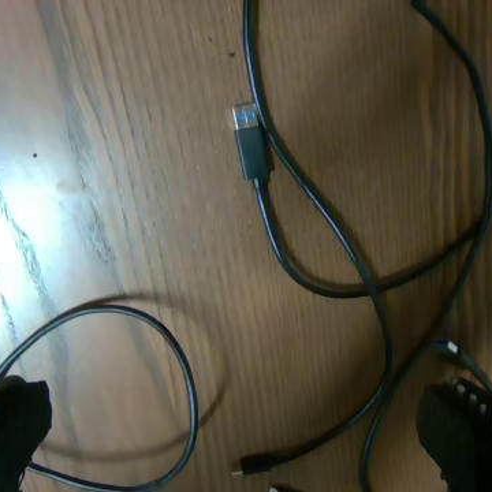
- the move, not forward, that aims the claw at the USB plug seen at <250, 137> (cm)?
- 0.8 centimetres right; 1.9 centimetres up
- How much further along its pointing direction must the tool tip go to reach the level of the USB plug seen at <250, 137> (cm)?
- About 17.3 centimetres
